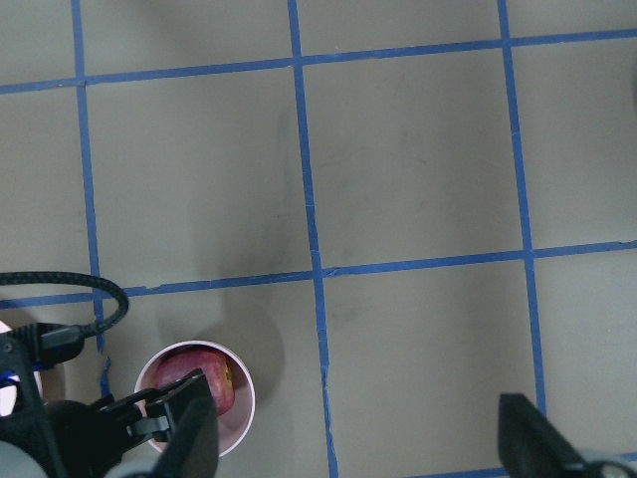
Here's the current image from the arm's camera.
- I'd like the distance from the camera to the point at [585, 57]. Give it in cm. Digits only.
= 51.9
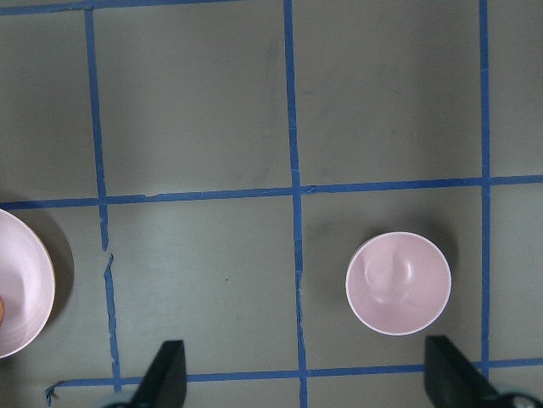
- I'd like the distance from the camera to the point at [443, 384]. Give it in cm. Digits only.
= 13.0
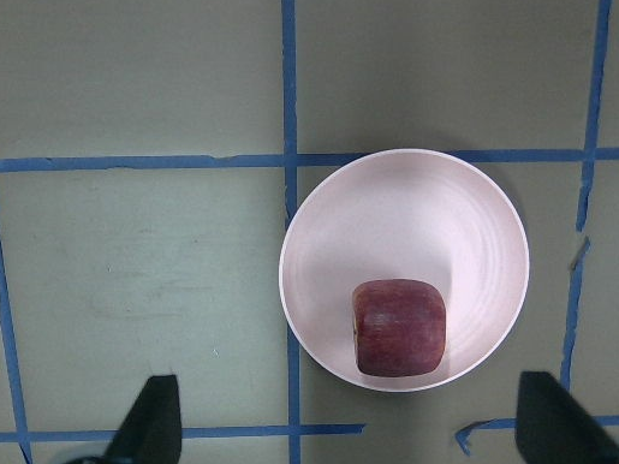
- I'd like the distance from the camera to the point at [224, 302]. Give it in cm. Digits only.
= 47.0
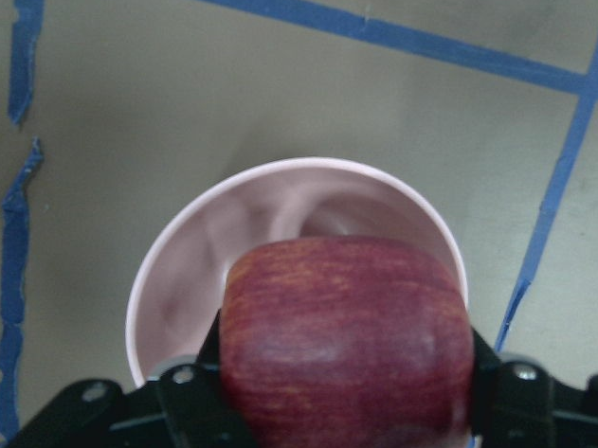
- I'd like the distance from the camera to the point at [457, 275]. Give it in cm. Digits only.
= 19.8
